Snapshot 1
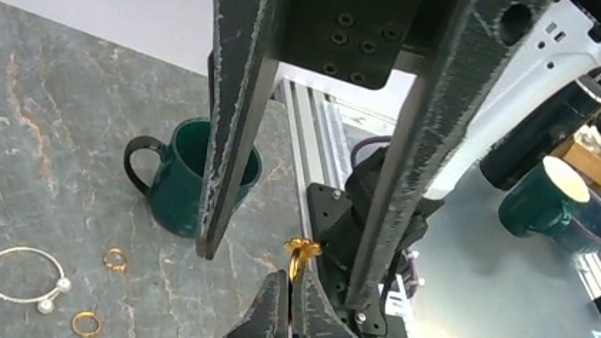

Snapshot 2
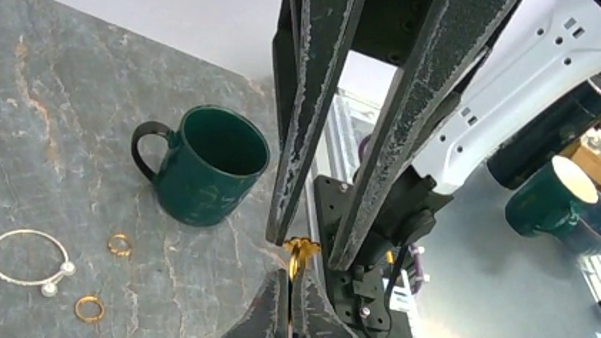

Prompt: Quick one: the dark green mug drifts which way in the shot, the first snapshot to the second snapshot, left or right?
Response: left

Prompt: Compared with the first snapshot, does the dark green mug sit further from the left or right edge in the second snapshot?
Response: right

